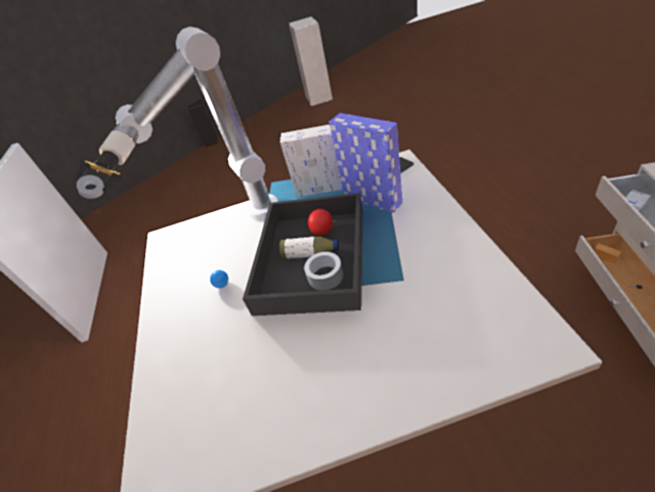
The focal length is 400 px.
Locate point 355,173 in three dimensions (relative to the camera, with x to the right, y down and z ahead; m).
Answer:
(0.089, -0.229, 1.257)

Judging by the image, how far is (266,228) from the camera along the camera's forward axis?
4.000ft

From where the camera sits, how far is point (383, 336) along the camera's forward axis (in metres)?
0.952

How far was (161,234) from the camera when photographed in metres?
1.424

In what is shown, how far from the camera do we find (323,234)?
122.7 cm

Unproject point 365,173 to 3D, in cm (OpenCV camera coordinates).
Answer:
(11.9, -22.4, 122.7)

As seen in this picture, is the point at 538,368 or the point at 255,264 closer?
the point at 538,368

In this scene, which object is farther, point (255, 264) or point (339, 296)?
point (255, 264)

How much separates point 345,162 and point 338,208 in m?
0.148

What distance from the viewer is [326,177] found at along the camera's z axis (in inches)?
54.00

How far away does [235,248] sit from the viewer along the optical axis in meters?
1.289

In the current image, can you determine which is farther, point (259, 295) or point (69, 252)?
point (69, 252)

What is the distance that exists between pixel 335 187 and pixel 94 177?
2.413 ft

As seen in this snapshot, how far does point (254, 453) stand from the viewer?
814mm

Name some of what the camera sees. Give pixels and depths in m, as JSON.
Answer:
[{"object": "box", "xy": [368, 159], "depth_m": 1.178}, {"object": "bottle", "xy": [306, 247], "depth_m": 1.151}]

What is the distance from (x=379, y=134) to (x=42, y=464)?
6.912 feet

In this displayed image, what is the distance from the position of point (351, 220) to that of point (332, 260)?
0.207m

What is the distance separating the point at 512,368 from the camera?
2.749 feet
